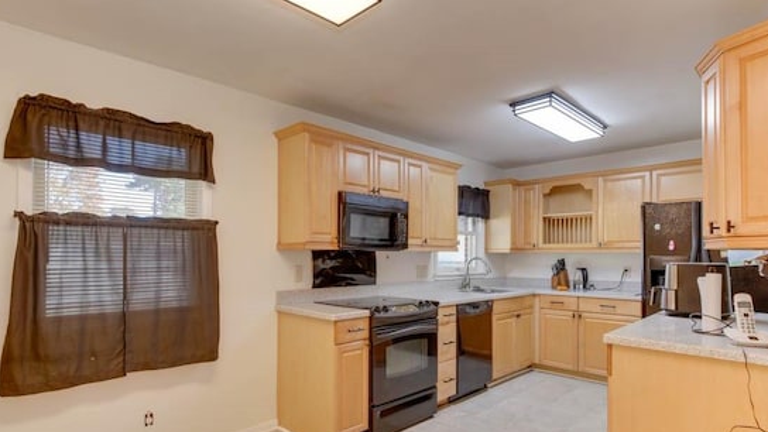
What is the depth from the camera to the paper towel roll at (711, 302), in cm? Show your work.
Edge pixels: (709, 272), (710, 333)
Physical span across the view ~ 30.0 cm
Span in the image = sqrt((710 - 709)**2 + (333 - 272)**2) = 61 px
Focal length ~ 420 px
Distance from the camera = focal length * physical span / span in the image = 420 * 30.0 / 61 = 206.6 cm
